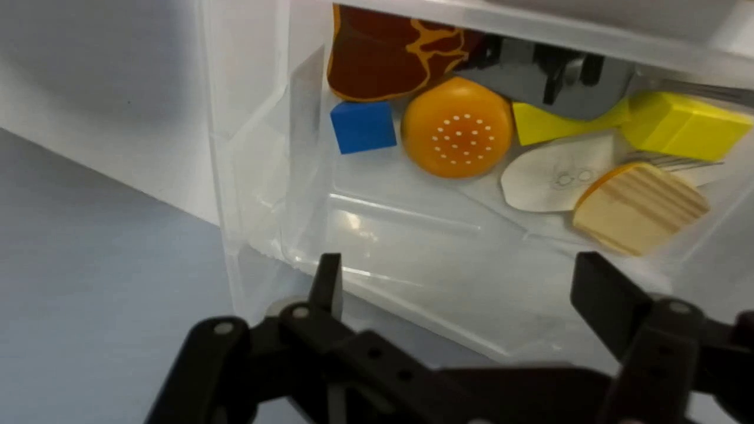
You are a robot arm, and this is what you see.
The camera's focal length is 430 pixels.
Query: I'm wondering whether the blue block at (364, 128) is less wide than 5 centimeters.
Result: Yes
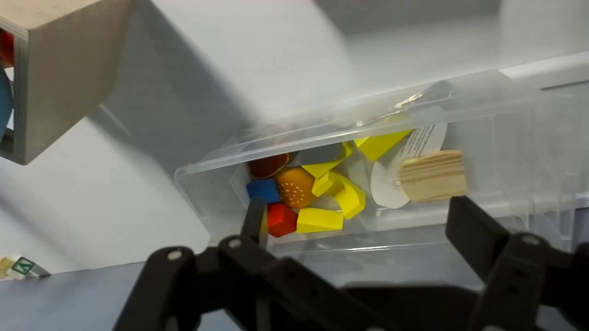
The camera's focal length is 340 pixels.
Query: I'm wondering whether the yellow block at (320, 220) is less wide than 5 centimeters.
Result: Yes
